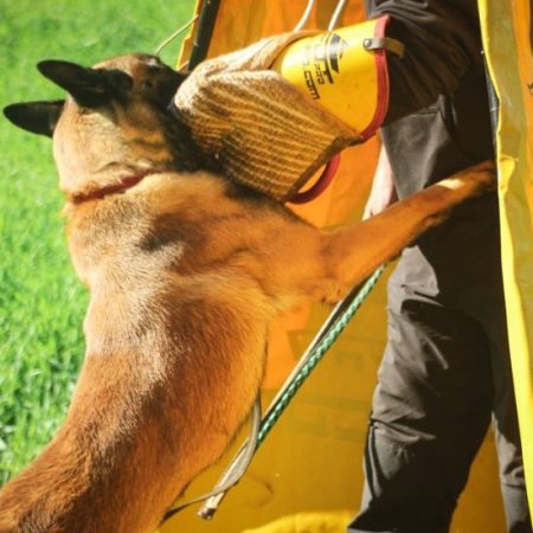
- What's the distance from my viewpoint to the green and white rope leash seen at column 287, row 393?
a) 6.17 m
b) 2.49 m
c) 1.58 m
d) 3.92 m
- c
